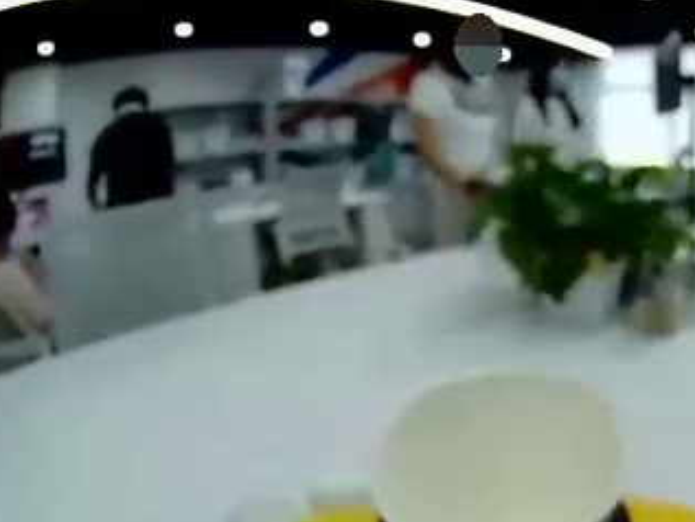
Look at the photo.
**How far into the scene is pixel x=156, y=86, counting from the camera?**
176.9 in

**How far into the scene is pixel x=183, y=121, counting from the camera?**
184.0 in

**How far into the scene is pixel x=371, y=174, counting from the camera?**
200.4 in

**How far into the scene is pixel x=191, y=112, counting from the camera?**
185.6 in

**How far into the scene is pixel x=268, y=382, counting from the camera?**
25.8 in

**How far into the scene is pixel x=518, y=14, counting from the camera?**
174.7 in

